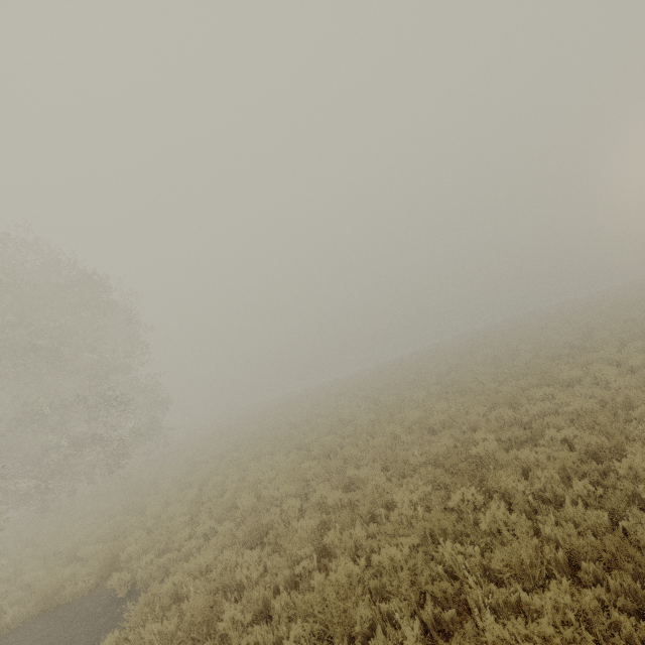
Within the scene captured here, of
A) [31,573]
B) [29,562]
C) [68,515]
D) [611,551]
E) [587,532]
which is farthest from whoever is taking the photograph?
[68,515]

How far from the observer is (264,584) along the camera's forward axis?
6082 mm

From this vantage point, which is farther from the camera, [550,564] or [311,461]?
[311,461]

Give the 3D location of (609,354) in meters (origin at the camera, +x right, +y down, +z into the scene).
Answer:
(12.03, 1.33, 13.53)

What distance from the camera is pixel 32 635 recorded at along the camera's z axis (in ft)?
24.9

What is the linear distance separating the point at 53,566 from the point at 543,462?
14.9 meters

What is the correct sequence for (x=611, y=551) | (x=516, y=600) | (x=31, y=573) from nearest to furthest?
(x=611, y=551), (x=516, y=600), (x=31, y=573)

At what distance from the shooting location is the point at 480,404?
12148 mm

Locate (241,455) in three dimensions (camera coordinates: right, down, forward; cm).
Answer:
(-441, 721, 1755)

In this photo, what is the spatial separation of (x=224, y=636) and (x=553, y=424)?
865 centimetres

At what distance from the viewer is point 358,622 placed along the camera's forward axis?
4.46m

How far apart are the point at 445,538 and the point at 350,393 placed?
21695 millimetres

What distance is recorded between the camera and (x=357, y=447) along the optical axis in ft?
39.7

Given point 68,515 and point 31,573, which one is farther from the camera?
point 68,515

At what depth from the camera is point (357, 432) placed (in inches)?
574

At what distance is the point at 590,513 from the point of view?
5.08 meters

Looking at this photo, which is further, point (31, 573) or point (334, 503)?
point (31, 573)

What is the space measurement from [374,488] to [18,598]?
10631mm

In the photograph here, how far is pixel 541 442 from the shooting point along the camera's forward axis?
7.68 meters

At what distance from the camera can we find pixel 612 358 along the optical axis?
12.8m

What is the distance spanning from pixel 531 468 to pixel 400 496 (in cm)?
295
